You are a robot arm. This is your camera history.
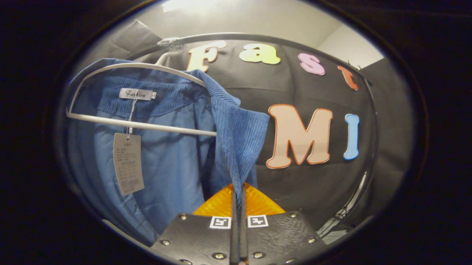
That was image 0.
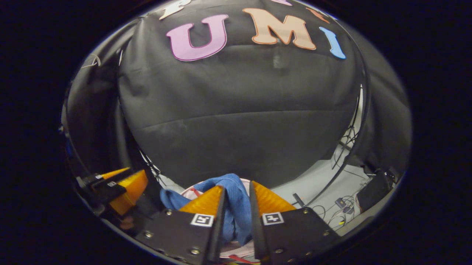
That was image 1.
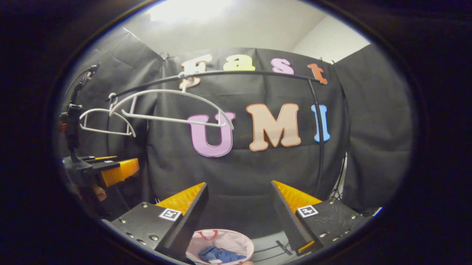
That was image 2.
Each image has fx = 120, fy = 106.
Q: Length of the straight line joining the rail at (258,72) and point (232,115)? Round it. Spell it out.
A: Thirty-eight centimetres.
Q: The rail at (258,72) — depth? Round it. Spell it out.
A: Thirty-five centimetres.
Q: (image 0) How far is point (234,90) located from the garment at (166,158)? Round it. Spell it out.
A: Forty-seven centimetres.
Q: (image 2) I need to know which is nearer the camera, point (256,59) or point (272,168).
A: Point (272,168).
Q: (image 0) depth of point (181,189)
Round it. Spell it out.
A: Fourteen centimetres.
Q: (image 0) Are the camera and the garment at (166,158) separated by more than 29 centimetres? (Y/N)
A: N.
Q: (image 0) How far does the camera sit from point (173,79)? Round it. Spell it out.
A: Fourteen centimetres.
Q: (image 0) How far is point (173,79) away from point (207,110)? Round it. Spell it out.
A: Eight centimetres.
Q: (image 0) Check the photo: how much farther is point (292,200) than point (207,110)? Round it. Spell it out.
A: Twenty-six centimetres.
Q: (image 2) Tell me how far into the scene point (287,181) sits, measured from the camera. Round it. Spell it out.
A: Sixty-six centimetres.
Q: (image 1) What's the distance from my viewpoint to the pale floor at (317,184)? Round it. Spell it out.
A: Seventy-nine centimetres.
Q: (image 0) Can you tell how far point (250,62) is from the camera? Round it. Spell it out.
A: Fifty-three centimetres.
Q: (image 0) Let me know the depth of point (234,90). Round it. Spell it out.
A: Fifty-one centimetres.
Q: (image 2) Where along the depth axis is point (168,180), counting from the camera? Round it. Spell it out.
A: Sixty-four centimetres.
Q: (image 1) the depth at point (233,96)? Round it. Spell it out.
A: Forty-four centimetres.
